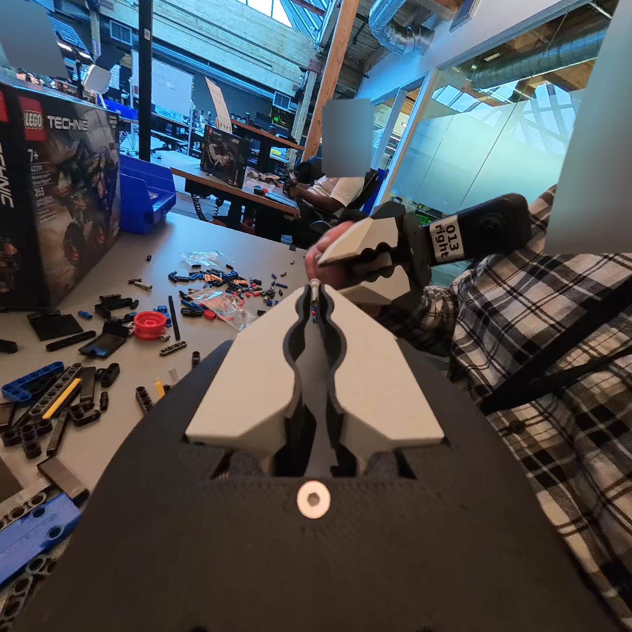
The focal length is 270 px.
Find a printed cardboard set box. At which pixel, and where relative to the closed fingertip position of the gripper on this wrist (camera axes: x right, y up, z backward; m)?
[58, 191], offset (-0.256, 0.108, -0.112)

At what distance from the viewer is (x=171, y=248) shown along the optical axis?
50.4 cm

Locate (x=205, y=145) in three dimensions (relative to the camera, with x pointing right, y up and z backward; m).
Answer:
(-0.726, 1.116, -1.737)

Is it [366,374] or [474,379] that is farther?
[474,379]

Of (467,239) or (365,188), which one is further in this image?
(365,188)

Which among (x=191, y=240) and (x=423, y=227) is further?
(x=191, y=240)

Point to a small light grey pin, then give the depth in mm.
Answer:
[314,289], 135 mm

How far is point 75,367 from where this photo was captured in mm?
232

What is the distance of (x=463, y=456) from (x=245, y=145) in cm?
182.2

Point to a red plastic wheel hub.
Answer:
(149,324)

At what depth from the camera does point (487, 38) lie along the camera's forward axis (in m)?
2.582

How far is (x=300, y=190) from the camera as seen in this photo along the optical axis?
6.557 feet

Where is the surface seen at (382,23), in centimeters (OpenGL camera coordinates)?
(80.5, 353.8, -320.4)

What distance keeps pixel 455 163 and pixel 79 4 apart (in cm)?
706.8

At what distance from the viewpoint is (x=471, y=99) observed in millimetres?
3201

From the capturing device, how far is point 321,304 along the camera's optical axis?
12.5 centimetres

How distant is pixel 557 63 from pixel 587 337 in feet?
13.180

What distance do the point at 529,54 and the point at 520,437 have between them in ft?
13.729

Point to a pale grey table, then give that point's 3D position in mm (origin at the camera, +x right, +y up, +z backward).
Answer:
(219, 239), at (-229, 181, -627)

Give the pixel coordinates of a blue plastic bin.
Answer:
(147,195)

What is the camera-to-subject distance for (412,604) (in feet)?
0.125

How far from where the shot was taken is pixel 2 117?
198 mm
